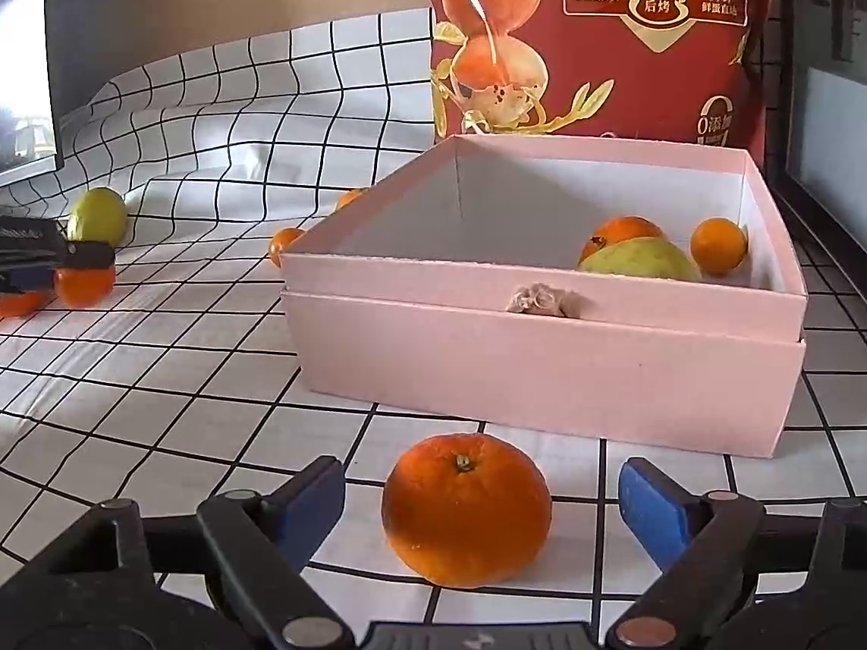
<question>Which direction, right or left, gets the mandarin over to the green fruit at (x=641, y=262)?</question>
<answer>Right</answer>
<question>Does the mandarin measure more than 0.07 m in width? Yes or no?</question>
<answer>No</answer>
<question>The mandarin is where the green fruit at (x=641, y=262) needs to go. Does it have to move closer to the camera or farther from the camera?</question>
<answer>Closer</answer>
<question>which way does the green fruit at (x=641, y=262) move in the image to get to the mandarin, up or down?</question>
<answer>Down</answer>
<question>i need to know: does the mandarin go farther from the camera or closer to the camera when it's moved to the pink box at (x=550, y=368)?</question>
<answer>Farther</answer>
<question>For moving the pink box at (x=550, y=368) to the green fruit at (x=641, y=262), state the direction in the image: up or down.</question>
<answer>Up</answer>
